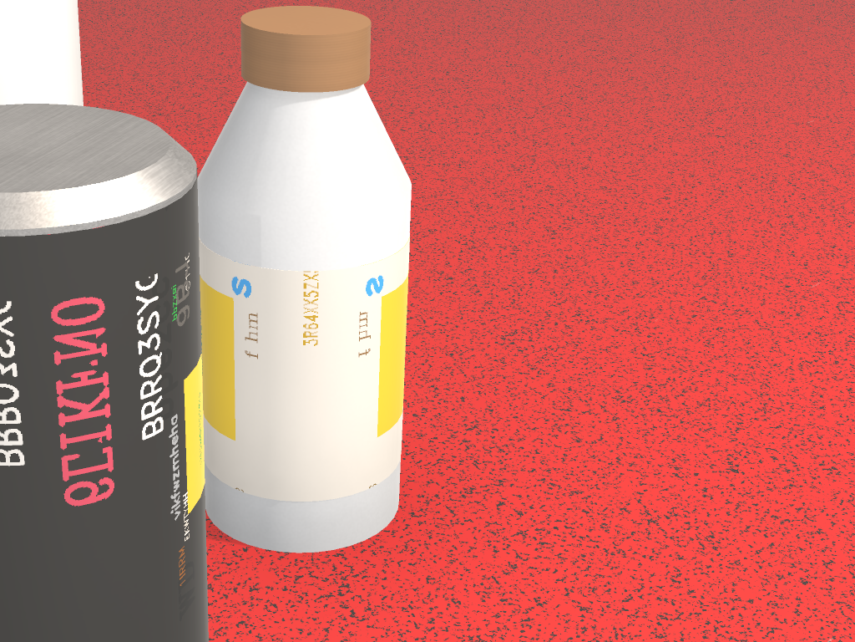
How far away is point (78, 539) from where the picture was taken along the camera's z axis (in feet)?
0.733

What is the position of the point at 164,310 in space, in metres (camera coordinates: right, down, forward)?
(-0.040, -0.002, 0.220)

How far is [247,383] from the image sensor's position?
0.346 meters

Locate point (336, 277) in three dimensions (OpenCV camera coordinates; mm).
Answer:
(-21, -10, 333)

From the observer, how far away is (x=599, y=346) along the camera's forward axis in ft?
1.579

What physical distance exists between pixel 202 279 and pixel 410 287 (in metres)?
0.179

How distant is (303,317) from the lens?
33.5cm

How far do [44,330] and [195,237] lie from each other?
0.031 metres

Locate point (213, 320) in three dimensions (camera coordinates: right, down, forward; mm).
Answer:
(-52, 0, 347)

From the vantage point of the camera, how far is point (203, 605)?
0.254 metres

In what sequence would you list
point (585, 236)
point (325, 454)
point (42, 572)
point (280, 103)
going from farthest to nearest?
point (585, 236) > point (325, 454) > point (280, 103) > point (42, 572)

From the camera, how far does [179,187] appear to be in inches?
8.59

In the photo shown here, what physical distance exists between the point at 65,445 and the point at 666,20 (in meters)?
0.789

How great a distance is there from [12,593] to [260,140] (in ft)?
0.444

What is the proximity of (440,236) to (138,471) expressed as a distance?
351mm

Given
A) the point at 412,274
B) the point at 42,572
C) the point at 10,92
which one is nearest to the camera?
the point at 42,572

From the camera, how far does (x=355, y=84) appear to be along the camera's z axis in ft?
1.083

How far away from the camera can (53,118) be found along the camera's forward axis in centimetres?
23.6

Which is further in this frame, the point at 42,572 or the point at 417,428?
the point at 417,428

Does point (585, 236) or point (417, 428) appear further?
point (585, 236)

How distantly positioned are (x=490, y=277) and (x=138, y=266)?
0.327 meters

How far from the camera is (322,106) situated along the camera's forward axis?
0.327 meters

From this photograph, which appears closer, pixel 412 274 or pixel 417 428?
pixel 417 428
